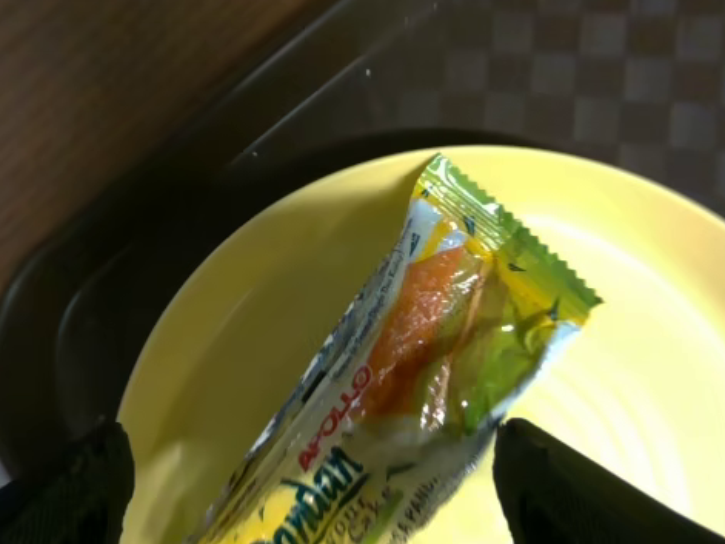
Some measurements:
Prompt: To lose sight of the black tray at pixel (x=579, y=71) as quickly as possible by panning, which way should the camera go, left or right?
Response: Left.

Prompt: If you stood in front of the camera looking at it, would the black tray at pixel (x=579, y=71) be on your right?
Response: No.

